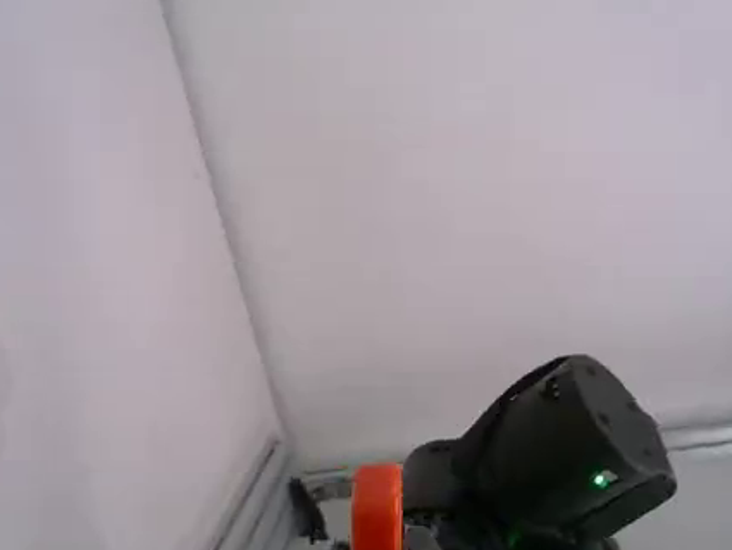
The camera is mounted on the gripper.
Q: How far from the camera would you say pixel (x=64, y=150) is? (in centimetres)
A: About 65.8 centimetres from the camera.
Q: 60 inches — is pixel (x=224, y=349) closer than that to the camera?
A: Yes.
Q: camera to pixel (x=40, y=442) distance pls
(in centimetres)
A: Looks like 54.3 centimetres.
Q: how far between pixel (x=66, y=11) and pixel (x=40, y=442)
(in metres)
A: ~0.435 metres
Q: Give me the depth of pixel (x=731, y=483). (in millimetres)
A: It's 935 millimetres away.
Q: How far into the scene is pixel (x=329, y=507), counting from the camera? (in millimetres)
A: Roughly 1041 millimetres.
